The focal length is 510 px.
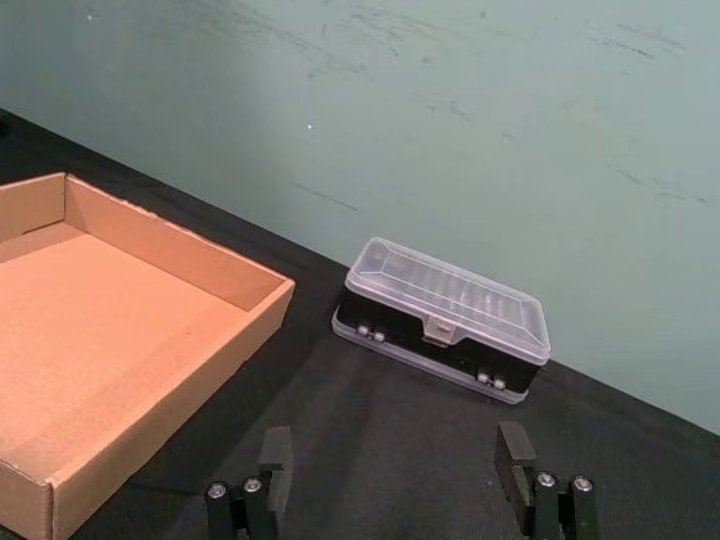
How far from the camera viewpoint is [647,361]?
68.6 cm

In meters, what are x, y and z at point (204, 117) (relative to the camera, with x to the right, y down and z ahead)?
(-0.240, -0.237, 0.779)

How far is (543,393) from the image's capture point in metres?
0.410

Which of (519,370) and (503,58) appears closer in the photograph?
(519,370)

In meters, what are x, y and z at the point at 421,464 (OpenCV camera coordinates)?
(0.037, 0.116, 0.300)

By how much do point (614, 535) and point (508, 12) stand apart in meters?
0.548

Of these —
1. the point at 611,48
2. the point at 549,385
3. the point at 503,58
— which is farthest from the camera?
the point at 503,58

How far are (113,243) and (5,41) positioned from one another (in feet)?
2.413

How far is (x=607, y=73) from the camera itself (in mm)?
582

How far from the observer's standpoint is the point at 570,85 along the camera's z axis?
0.599 m

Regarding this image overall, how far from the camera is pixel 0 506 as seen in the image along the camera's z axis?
18.9 cm

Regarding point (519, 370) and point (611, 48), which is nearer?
point (519, 370)

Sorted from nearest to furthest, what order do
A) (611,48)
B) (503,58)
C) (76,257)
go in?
(76,257) < (611,48) < (503,58)

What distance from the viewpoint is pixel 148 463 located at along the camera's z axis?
0.786ft

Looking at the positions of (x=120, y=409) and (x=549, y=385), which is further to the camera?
(x=549, y=385)

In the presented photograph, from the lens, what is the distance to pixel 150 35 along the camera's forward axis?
760 mm

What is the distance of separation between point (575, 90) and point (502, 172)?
12.7cm

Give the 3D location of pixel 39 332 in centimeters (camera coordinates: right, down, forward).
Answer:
(-18.4, 3.6, 28.6)

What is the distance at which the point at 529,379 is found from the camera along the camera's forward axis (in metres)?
0.365

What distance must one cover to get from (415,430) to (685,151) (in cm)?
49.2

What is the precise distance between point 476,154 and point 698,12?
0.272m

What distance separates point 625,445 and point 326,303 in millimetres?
256

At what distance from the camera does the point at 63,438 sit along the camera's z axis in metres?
0.236
